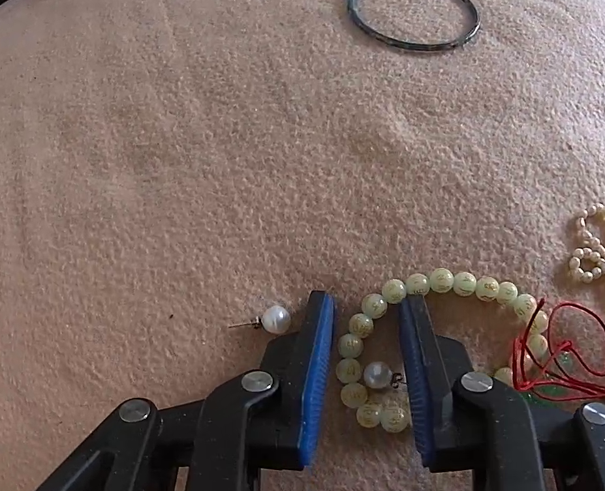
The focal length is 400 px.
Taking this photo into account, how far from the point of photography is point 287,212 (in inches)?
5.38

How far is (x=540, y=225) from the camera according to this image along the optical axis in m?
0.127

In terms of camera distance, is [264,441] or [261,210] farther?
[261,210]

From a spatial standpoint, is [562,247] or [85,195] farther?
[85,195]

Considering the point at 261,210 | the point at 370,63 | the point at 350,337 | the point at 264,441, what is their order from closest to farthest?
the point at 264,441 < the point at 350,337 < the point at 261,210 < the point at 370,63

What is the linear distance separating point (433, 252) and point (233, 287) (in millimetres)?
66

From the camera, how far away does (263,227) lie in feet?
0.443

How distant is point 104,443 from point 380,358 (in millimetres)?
80

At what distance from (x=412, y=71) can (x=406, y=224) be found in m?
0.075

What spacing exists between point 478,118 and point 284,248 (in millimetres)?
94

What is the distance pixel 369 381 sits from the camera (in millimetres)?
112

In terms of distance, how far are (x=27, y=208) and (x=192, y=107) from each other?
0.288 ft

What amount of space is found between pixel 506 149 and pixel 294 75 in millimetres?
94

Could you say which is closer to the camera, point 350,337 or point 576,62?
point 350,337

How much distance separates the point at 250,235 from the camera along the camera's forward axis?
0.441ft

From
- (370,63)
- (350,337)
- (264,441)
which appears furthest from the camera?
(370,63)

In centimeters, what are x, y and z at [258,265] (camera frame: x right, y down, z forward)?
(-1.4, 0.7, 13.0)

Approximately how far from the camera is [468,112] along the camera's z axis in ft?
0.486

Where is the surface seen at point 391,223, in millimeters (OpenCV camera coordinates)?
(29, -7, 132)

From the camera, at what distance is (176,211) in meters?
0.140

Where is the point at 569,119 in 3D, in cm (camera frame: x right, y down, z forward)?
(11.8, -5.5, 14.4)

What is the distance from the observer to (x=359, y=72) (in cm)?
15.9

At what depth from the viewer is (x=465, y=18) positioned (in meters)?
0.173
